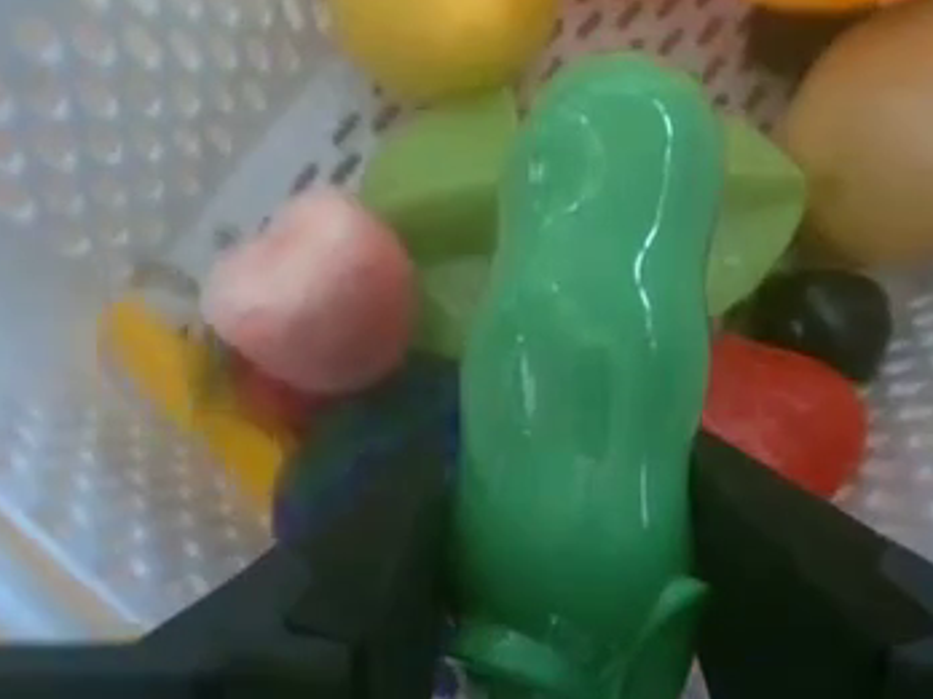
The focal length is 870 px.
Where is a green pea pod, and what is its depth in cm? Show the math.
Pixel: (585, 352)
Edges: (464, 424), (692, 434)
Size in pixels = sqrt((692 - 464)**2 + (434 - 424)**2) = 228 px
Physical size ~ 2.5 cm
Depth = focal length * physical size / size in pixels = 870 * 2.5 / 228 = 9.5 cm
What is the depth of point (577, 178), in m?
0.097
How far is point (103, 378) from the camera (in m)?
0.157
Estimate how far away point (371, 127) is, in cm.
18.3
